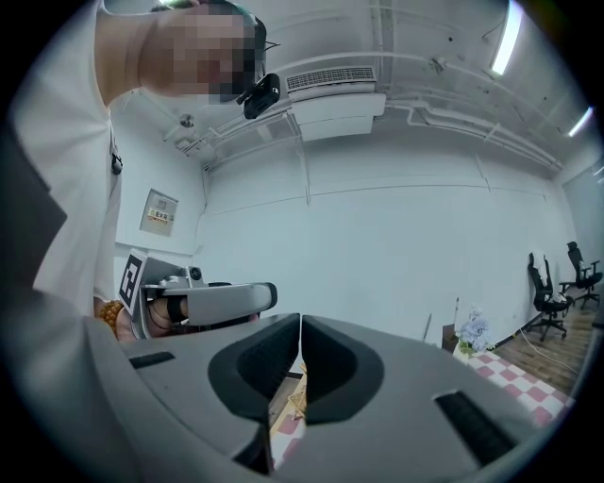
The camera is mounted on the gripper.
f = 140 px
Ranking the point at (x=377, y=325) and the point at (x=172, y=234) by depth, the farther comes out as the point at (x=172, y=234).
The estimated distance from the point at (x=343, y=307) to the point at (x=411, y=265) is 0.76 m.
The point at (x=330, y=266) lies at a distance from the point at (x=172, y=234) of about 2.08 m.
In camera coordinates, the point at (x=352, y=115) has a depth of 1.10 m.
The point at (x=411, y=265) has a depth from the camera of 1.11 m.
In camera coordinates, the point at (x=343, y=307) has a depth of 1.24 m.
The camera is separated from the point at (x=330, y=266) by 1.33 m.
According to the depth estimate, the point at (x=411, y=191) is 1.20 m from the camera.
